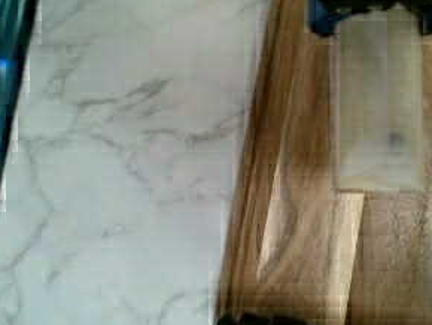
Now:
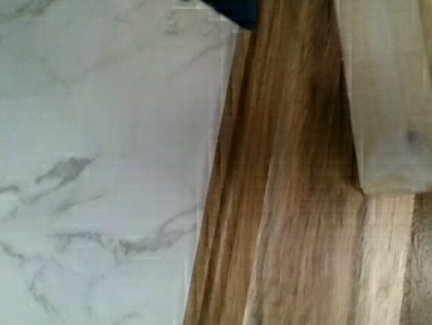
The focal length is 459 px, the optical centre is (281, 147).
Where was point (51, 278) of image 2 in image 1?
[141, 159]
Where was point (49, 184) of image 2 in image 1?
[137, 97]
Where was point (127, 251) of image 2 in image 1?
[194, 140]
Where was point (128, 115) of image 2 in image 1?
[193, 51]
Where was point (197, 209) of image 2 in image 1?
[242, 113]
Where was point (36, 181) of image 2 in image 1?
[127, 95]
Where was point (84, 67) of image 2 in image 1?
[160, 18]
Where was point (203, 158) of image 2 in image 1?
[245, 80]
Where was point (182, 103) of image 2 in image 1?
[231, 43]
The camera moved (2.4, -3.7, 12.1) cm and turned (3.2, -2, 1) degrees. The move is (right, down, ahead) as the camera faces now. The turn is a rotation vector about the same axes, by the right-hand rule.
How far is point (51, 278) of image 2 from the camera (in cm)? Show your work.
Match in image 1: (141, 159)
Lens distortion: small
Without the rotation = (141, 159) rotated by (-3.2, 2, -1) degrees = (158, 187)
Parallax in x = 158 − 51 = 107 px
Pixels from centre = 158 − 281 = -123 px
Depth = (focal length × move right − pixels from centre × move ahead) / parallax = (459 × 2.4 − (-123) × 12.1) / 107 = (1101.6 − (-1488.3)) / 107 = 2589.9 / 107 = 24.2 cm
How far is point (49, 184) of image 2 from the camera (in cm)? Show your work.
Match in image 1: (137, 97)
Lens distortion: small
Without the rotation = (137, 97) rotated by (-3.2, 2, -1) degrees = (154, 126)
Parallax in x = 154 − 49 = 105 px
Pixels from centre = 154 − 281 = -127 px
Depth = (focal length × move right − pixels from centre × move ahead) / parallax = (459 × 2.4 − (-127) × 12.1) / 105 = (1101.6 − (-1536.7)) / 105 = 2638.3 / 105 = 25.1 cm
